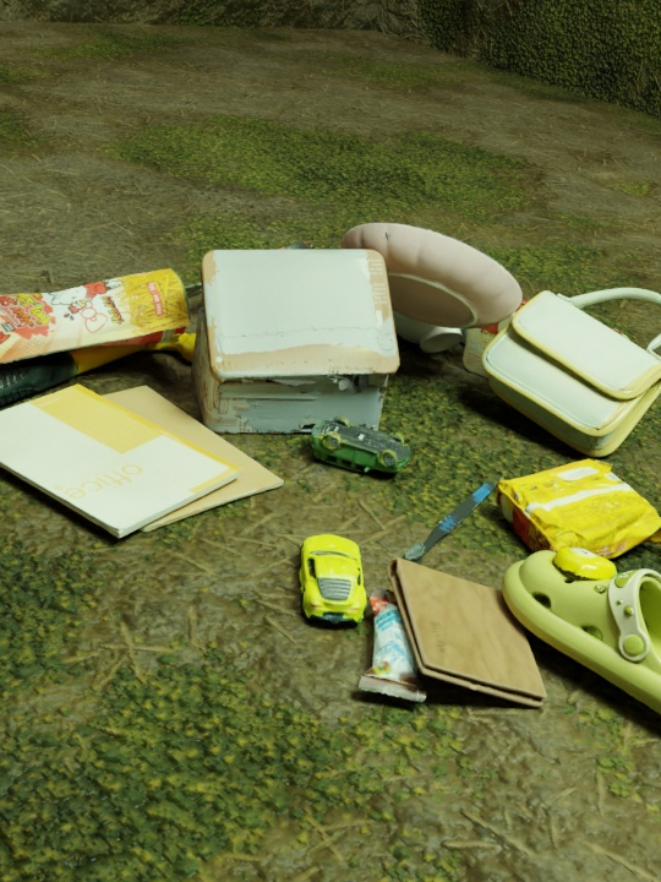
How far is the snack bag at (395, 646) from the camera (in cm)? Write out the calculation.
Endpoints: (387, 590), (375, 693)
Real size ~ 7.2 cm
Apparent size = sqrt((387 - 375)**2 + (693 - 590)**2) = 104 px
Focal length ~ 1120 px
Depth = focal length * real size / apparent size = 1120 * 7.2 / 104 = 77.5 cm
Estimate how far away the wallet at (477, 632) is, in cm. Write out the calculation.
Endpoints: (392, 561), (542, 705)
Real size ~ 14.6 cm
Apparent size = sqrt((542 - 392)**2 + (705 - 561)**2) = 208 px
Depth = focal length * real size / apparent size = 1120 * 14.6 / 208 = 78.6 cm
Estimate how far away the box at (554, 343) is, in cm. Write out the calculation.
Endpoints: (478, 356), (652, 356)
Real size ~ 19.2 cm
Apparent size = 652 - 478 = 174 px
Depth = focal length * real size / apparent size = 1120 * 19.2 / 174 = 123.6 cm
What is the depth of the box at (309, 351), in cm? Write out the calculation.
Endpoints: (193, 359), (400, 359)
Real size ~ 19.6 cm
Apparent size = 400 - 193 = 207 px
Depth = focal length * real size / apparent size = 1120 * 19.6 / 207 = 106.0 cm
